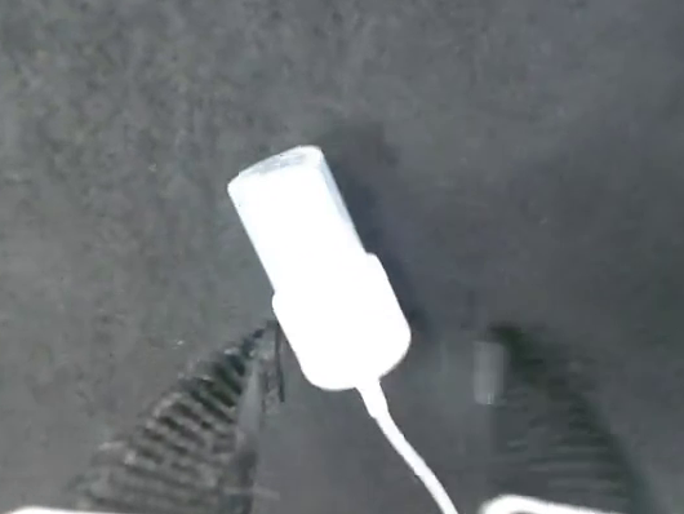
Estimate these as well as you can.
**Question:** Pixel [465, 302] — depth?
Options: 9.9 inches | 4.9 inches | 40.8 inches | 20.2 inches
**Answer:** 4.9 inches

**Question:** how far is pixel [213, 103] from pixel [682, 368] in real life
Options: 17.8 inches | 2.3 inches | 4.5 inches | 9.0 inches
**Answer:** 4.5 inches

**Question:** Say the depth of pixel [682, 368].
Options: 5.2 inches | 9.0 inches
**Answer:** 5.2 inches

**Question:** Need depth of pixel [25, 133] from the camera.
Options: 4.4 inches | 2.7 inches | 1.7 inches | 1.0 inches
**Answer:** 4.4 inches

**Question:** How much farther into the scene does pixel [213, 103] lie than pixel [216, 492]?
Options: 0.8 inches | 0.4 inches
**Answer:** 0.8 inches

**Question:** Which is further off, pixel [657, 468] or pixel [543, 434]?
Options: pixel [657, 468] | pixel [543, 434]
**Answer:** pixel [657, 468]

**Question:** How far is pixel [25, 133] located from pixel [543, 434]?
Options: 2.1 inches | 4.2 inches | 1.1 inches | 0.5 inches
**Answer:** 4.2 inches

